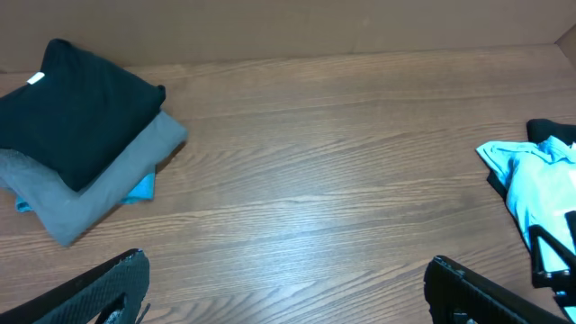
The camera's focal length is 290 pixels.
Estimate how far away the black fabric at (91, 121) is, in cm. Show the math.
Real size ≈ 19.1 cm
Edges: (26, 84), (128, 143)
Apparent size = √((128 - 26)² + (143 - 84)²) = 118 px
Depth = focal length × real size / apparent size = 290 × 19.1 / 118 = 46.9 cm
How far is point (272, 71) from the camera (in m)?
0.73
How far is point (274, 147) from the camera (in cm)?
64.1
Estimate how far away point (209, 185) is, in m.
0.59
